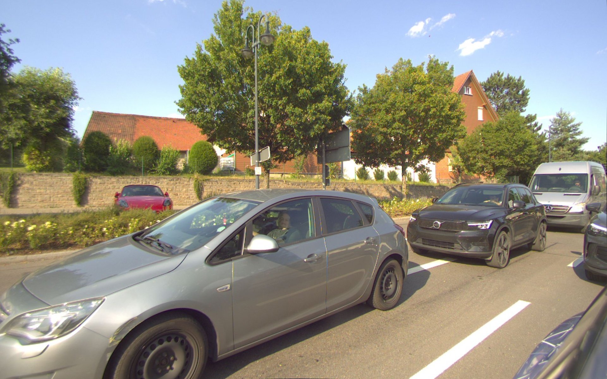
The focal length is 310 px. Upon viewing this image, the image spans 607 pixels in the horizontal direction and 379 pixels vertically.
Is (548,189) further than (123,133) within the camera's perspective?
No

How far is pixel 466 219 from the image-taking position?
19.0 feet

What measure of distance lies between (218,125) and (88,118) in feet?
111

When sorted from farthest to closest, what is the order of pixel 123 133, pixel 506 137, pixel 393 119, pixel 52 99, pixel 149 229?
pixel 123 133, pixel 506 137, pixel 52 99, pixel 393 119, pixel 149 229

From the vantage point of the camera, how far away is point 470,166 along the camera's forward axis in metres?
25.5

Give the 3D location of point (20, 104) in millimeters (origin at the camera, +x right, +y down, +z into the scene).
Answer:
(-14802, -4173, 16632)

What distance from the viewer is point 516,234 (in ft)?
20.7

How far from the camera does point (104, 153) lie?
20177mm

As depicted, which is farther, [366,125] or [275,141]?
[366,125]

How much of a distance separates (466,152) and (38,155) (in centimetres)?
2950

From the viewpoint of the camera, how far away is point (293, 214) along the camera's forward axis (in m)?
3.36

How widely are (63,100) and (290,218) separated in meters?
23.7

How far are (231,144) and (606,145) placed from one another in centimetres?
4731

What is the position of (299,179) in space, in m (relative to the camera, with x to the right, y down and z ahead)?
(0.03, -0.52, 25.93)

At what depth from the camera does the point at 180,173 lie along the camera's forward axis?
2249 centimetres

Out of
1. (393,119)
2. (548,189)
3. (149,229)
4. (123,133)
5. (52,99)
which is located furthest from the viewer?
(123,133)

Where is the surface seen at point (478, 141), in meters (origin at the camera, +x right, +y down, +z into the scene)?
(13.83, -3.33, 24.28)

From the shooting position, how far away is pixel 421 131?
706 inches

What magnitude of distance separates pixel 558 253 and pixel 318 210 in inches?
277

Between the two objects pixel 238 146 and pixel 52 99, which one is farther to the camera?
pixel 52 99

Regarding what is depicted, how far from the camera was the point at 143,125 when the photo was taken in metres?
39.7

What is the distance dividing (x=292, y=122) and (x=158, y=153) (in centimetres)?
1374

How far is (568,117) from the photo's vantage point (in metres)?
41.8
